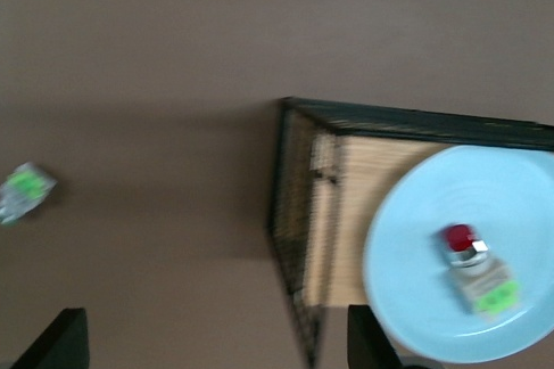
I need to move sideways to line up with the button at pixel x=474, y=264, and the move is nineteen centimetres to the right.
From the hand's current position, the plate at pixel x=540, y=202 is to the right.
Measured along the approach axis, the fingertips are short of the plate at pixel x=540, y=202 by nineteen centimetres.
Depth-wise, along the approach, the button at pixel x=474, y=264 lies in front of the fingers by eighteen centimetres.
